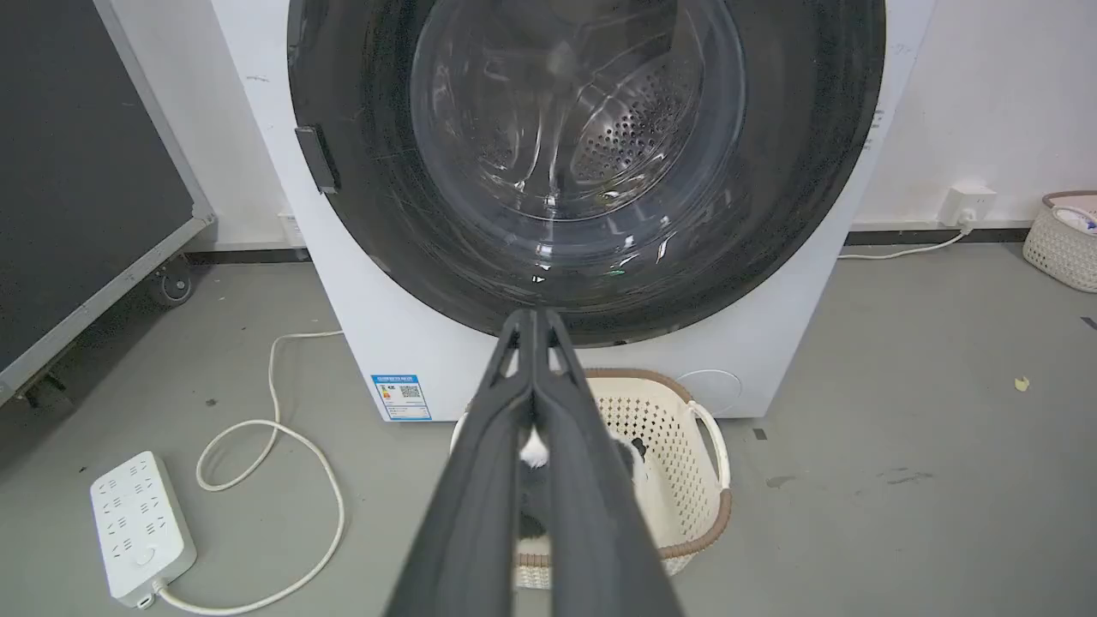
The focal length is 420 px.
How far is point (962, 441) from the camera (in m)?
0.622
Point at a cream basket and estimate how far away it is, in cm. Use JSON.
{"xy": [649, 408], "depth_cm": 58.3}
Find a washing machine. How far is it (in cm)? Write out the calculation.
Pixel: (588, 157)
Edges: (294, 210), (855, 210)
Size in the image = 855 - 294 = 561 px
Real size ≈ 59.3 cm
Depth = focal length * real size / size in the image = 420 * 59.3 / 561 = 44.4 cm
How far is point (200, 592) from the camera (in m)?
0.518
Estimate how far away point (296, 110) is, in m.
0.357
